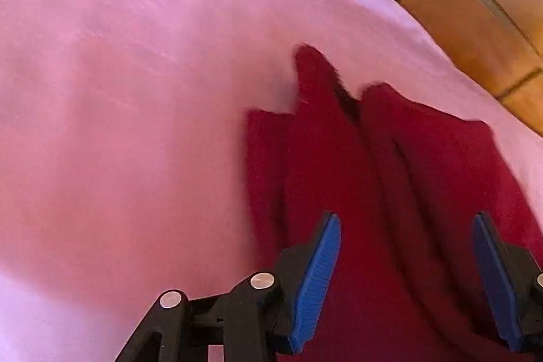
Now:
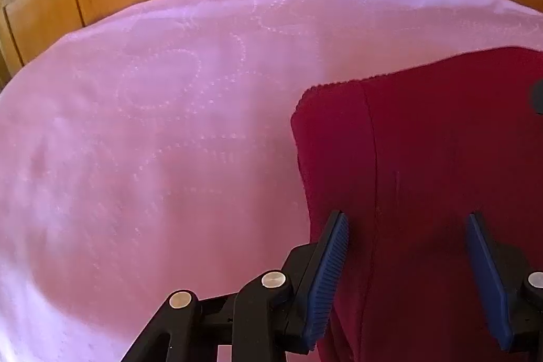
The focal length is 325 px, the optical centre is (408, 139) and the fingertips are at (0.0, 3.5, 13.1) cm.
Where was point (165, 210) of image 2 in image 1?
[70, 111]
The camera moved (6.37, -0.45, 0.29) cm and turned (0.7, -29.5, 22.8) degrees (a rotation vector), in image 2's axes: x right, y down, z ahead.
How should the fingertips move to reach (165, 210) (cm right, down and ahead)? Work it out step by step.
In image 1: (70, 111)
Lens distortion: too large to triangulate
Depth by eye ~ 17.1 cm
Right of the camera ~ -16.4 cm
Down from the camera ~ 4.8 cm
Offset = (right, down, depth) - fingertips = (-16.4, 4.8, 17.1) - (0.0, 3.5, 13.1) = (-16.4, 1.3, 4.0) cm
If I closed now, would that point be between the fingertips? no
